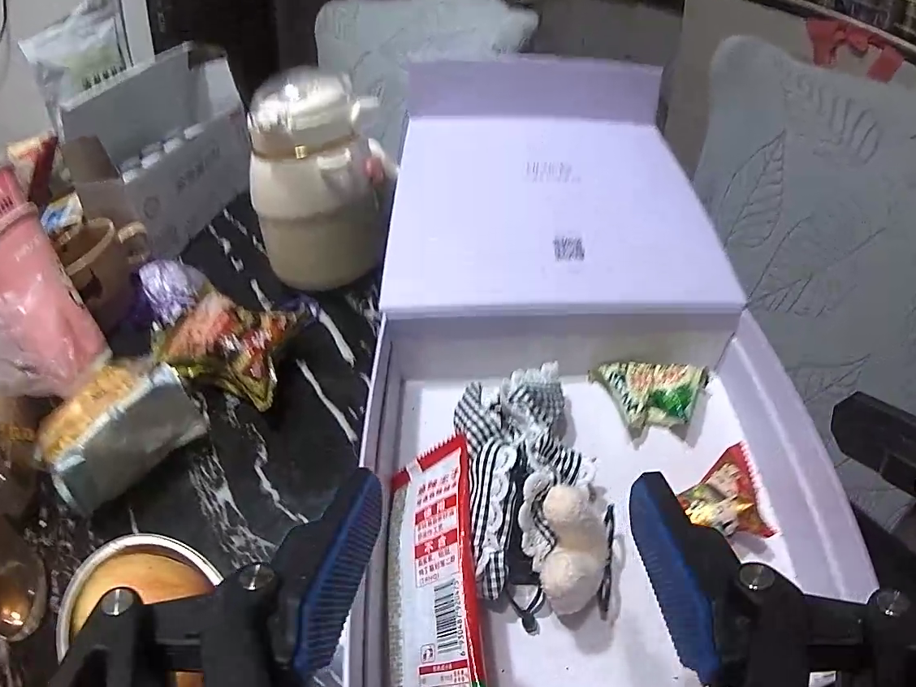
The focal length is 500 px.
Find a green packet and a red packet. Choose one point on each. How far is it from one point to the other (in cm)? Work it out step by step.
Green packet: at (653, 391), depth ≈ 28.4 cm
Red packet: at (722, 497), depth ≈ 21.4 cm
Offset in the image plane ≈ 4.8 cm
Depth offset = 28.4 − 21.4 = 7.0 cm
Straight-line distance = √(offset in the image plane² + depth offset²) = √(4.8² + 7.0²) = 8.5 cm
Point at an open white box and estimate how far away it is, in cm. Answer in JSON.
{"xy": [779, 443], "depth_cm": 24.4}
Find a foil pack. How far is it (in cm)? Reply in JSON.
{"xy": [121, 432], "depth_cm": 21.7}
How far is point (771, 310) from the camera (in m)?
0.458
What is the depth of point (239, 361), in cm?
27.9
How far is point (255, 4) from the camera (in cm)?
253.7
